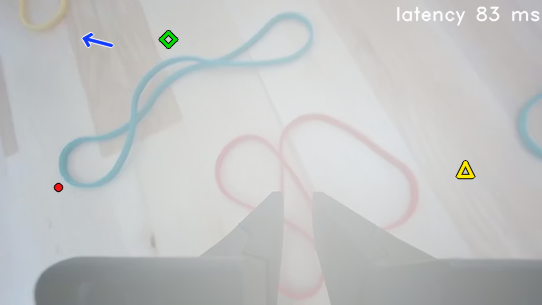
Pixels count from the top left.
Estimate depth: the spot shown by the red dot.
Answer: The spot shown by the red dot sits about 13.8 cm away.
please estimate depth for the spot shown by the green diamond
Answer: Approximately 15.0 cm.
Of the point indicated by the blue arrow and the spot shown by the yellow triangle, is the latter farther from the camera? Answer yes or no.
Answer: no
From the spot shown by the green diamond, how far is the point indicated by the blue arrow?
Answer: Estimated: 5.3 cm.
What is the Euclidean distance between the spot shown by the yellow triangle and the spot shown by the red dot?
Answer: Best guess: 19.0 cm.
